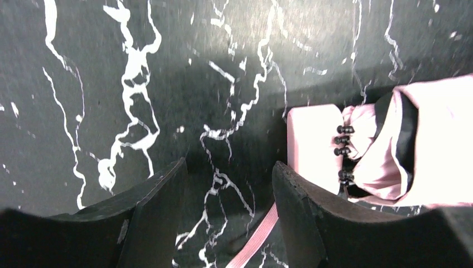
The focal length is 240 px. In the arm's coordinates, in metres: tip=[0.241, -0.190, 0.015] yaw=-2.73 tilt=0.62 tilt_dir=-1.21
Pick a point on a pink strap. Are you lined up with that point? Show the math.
Pink strap: pixel (260, 235)
Spot straight below the gripper: (228, 163)
Gap right in the image ≈ 0.022 m
Gap up in the image ≈ -0.053 m
Image right, in the arm's axes = (cos(yaw), sin(yaw)) = (cos(-2.73), sin(-2.73)) = (-0.916, -0.400)
Image up, in the arm's axes = (-sin(yaw), cos(yaw)) = (0.400, -0.916)
Move = gap right × image right + gap up × image up = 0.022 × (-0.916, -0.400) + (-0.053) × (0.400, -0.916) = (-0.041, 0.040) m
Goal = tip + move = (0.241, -0.190) + (-0.041, 0.040) = (0.200, -0.150) m
Distance to move = √((-0.041)² + 0.040²) = 0.057 m
Lined up (within 0.02 m)? 0.057 ≥ 0.02, so no
